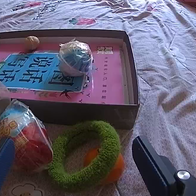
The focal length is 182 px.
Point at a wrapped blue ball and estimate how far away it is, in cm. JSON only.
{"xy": [75, 59], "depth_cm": 24.6}
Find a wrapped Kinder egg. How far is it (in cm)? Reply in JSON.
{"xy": [26, 137], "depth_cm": 15.0}
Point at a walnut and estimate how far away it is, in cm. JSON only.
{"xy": [31, 43], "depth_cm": 35.6}
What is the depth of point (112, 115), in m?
0.197
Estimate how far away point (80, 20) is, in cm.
49.8
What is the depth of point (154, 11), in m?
0.551
